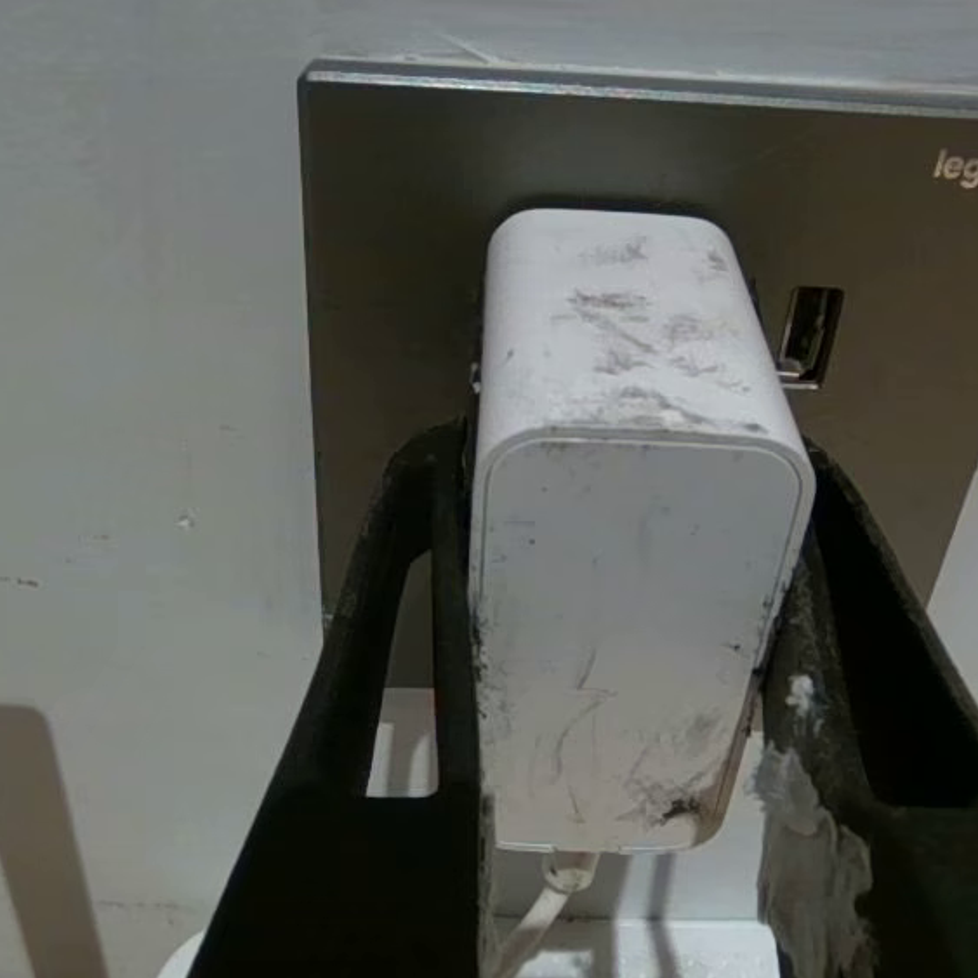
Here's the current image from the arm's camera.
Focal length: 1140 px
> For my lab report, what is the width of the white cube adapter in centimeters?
3.0 cm
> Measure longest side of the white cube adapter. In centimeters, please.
7.2 cm
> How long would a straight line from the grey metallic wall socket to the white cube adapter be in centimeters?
6.4 cm
